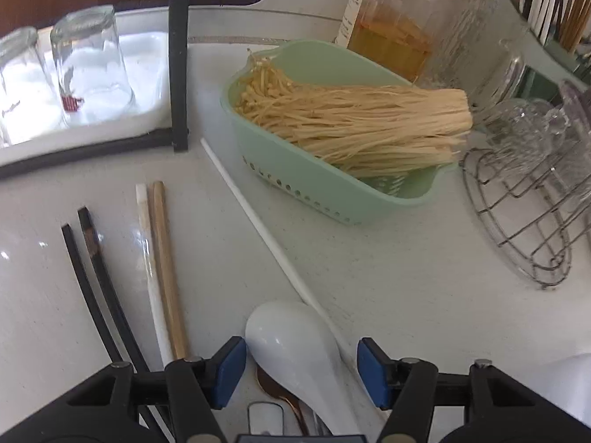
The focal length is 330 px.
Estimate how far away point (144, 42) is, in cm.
24.6
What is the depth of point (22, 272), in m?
0.16
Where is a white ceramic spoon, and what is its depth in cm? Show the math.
Position in the image: (289, 340)
Edges: (257, 307), (348, 401)
Apparent size = √((348 − 257)² + (401 − 307)²) = 131 px
Physical size ≈ 7.0 cm
Depth = focal length × physical size ÷ apparent size = 330 × 7.0 ÷ 131 = 17.6 cm
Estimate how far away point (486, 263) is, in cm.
24.9
